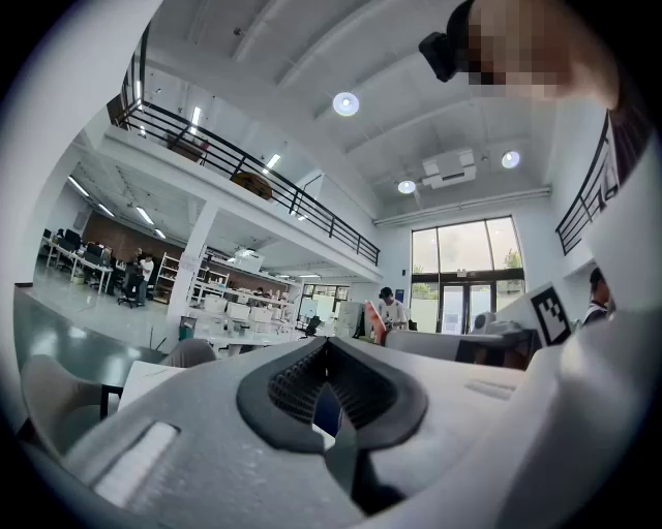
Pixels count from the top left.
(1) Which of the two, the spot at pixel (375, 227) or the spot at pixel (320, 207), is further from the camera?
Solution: spot at pixel (375, 227)
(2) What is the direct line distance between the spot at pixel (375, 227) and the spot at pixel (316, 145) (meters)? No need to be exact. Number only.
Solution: 3.7
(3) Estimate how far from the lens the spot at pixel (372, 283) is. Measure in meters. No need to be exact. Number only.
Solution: 5.7
